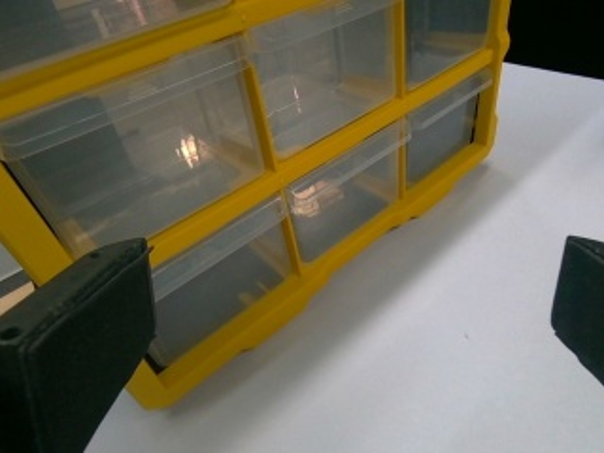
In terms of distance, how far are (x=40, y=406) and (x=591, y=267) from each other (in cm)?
9.8

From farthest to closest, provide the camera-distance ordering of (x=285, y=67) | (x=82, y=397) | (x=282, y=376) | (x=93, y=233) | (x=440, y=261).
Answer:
(x=440, y=261) → (x=282, y=376) → (x=285, y=67) → (x=93, y=233) → (x=82, y=397)

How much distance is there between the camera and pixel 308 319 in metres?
0.313

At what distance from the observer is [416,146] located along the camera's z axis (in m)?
0.351

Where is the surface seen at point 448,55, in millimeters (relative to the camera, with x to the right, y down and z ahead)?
(117, -136, 323)

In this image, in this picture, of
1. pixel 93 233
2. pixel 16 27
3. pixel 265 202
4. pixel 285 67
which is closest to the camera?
pixel 16 27

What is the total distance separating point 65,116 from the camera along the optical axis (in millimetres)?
161

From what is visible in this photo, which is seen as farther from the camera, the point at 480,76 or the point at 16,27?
the point at 480,76

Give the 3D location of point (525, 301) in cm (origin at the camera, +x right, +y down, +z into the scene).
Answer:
(16.4, 5.4, 29.4)

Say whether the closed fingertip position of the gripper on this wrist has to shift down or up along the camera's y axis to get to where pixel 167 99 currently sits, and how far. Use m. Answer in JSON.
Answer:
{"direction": "up", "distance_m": 0.063}

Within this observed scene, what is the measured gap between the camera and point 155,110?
19.1 centimetres

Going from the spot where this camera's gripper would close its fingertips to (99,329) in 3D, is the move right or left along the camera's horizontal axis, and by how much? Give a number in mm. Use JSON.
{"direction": "left", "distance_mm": 47}

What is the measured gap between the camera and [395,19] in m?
0.265

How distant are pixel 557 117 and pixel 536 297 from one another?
0.288m

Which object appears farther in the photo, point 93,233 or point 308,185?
point 308,185

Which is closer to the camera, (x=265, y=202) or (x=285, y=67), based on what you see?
(x=285, y=67)

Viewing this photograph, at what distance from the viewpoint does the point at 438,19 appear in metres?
0.298

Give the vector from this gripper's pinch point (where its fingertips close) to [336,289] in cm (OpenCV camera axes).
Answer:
(1.6, 4.3, 21.7)

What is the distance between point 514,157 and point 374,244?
19.7 centimetres

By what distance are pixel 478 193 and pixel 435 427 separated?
0.236 m

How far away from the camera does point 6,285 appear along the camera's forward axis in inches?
50.38

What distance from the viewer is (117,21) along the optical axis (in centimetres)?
16.2

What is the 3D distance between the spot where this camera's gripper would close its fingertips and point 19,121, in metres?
0.132

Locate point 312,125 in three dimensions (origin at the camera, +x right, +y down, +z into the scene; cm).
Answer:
(0.7, -6.4, 26.2)

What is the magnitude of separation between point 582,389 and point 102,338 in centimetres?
27.6

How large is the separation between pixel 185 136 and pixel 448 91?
23.0 cm

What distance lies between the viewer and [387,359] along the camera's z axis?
0.908 ft
